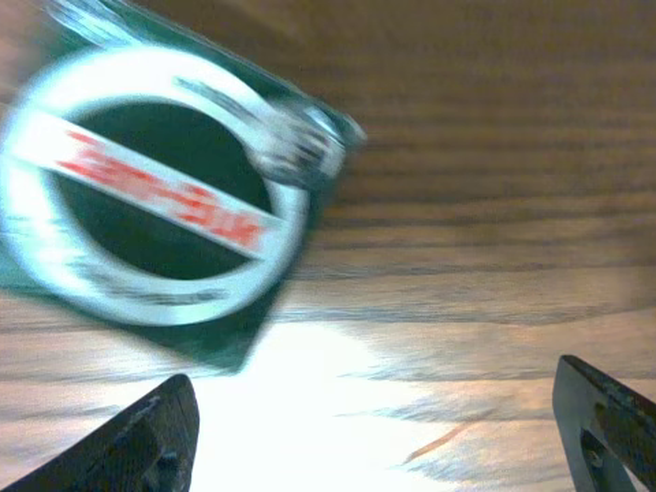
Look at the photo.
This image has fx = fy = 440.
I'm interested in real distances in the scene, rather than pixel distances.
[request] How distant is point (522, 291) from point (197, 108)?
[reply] 10.2cm.
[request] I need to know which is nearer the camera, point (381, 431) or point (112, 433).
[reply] Point (112, 433).
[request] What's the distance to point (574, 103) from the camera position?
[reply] 12.0cm.
